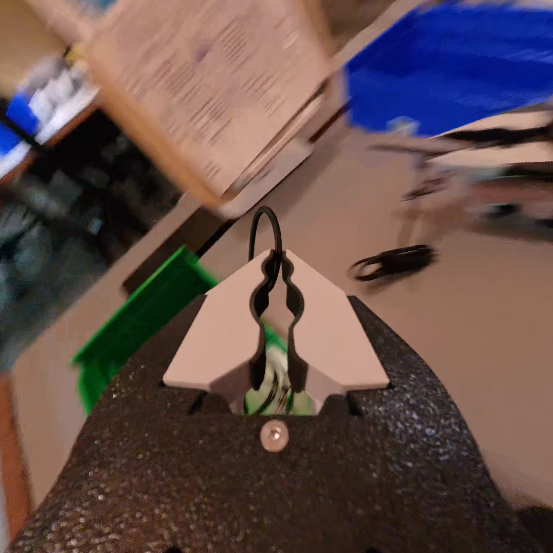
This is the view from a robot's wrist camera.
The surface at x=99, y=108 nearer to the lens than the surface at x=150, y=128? no
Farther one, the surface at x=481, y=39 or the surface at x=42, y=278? the surface at x=42, y=278
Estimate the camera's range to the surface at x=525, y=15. 35.4 centimeters
